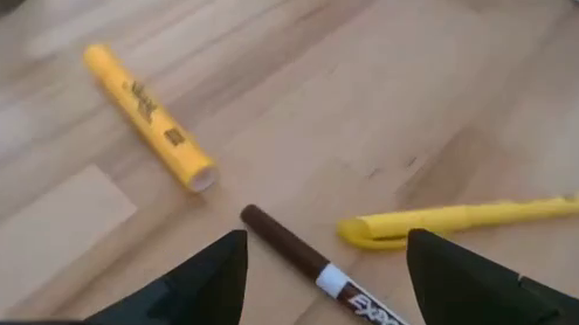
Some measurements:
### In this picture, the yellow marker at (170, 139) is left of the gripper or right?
left

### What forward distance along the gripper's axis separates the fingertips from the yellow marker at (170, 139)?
88 millimeters

